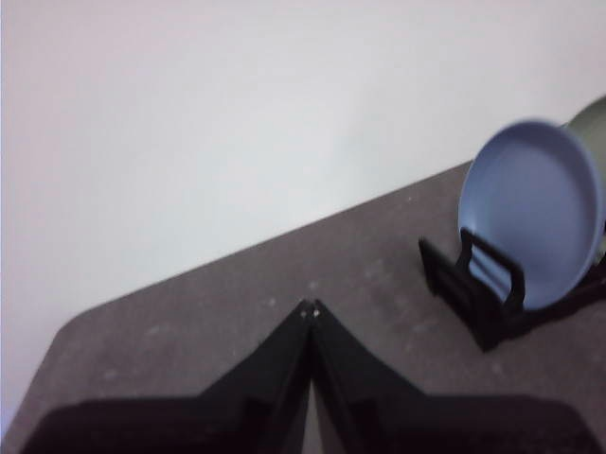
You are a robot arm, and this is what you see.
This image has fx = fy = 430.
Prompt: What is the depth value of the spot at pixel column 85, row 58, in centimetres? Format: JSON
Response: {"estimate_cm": 62.3}

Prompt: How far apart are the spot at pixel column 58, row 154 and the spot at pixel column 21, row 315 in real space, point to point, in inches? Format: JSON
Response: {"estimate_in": 11.9}

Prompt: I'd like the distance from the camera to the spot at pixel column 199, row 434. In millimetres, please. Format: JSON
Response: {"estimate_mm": 52}

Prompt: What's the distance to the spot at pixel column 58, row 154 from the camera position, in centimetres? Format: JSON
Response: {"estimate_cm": 66.4}

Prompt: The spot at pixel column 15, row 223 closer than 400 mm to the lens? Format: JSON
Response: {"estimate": false}

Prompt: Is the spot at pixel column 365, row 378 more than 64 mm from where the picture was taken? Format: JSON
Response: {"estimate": true}

